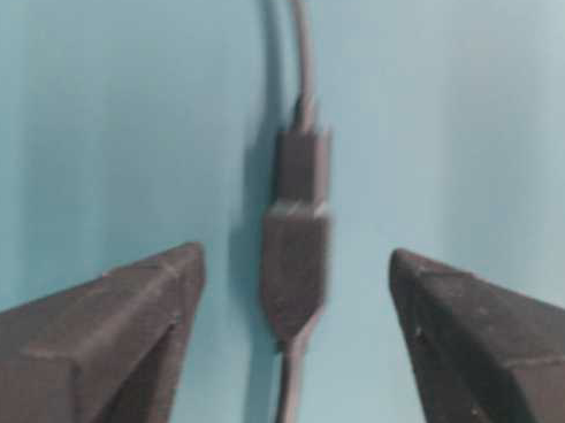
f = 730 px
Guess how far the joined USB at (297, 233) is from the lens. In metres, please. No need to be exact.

Depth: 0.20 meters.

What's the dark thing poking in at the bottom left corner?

A gripper finger

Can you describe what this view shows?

Two dark cable connectors joined end to end lie on a pale blue surface, with a dark gripper finger on either side.

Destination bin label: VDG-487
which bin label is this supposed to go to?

VDG-487

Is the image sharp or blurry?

Fairly blurry, low detail

